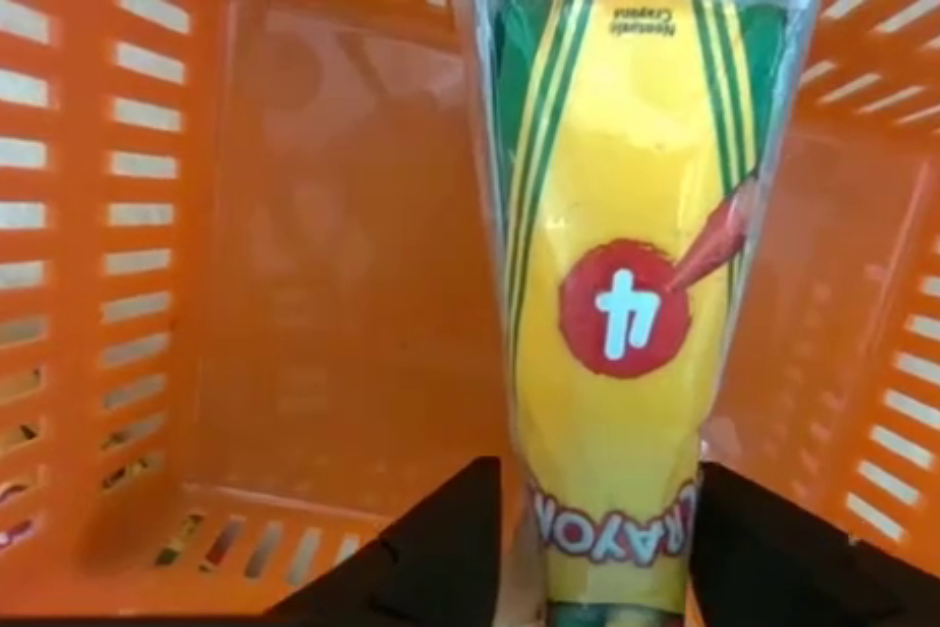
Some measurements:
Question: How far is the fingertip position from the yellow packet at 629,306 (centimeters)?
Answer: The Euclidean distance from the gripper fingertips to the yellow packet at 629,306 is 4.5 cm.

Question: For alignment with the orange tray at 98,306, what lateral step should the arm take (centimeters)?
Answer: Measured sideways from the fingers, the position of the orange tray at 98,306 is 10.9 cm to the left.

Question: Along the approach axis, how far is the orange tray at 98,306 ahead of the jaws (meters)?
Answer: Looking down the gripper's axis, the fingertips are behind the orange tray at 98,306 by 0.049 m.

